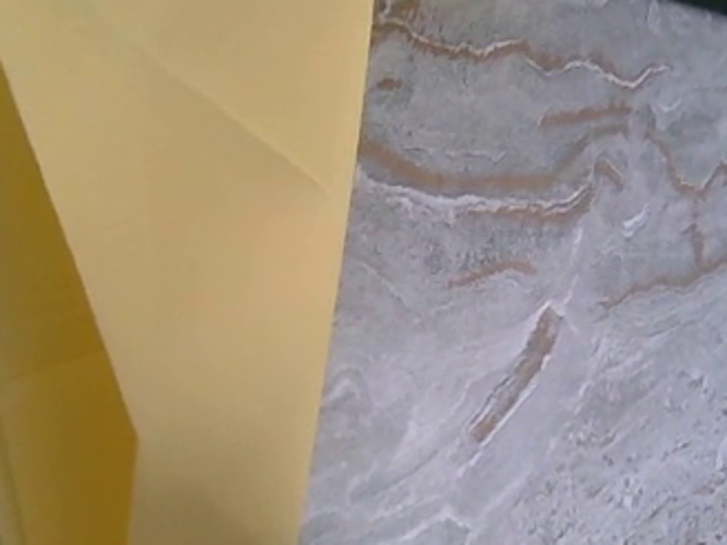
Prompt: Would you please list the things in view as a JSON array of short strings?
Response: ["yellow folded sheet-like object", "grey stone-look surface with brown and white markings", "dark area in the top right corner"]

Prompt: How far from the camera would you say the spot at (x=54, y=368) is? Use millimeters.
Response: 78 mm

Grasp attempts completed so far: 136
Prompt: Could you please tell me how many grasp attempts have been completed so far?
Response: So far, 136 grasp attempts have been completed.

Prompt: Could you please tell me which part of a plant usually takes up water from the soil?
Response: The roots usually take up water from the soil.

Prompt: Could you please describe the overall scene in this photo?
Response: A yellow, folded, sheet-like object fills the left side of the view. To its right is a grey, stone-look surface with brown and white vein-like markings, and there is a small dark area in the top right corner.

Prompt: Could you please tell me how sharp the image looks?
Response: The image looks somewhat soft and slightly blurry, without crisp fine detail.

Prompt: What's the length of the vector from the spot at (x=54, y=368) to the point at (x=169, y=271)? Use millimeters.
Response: 15 mm

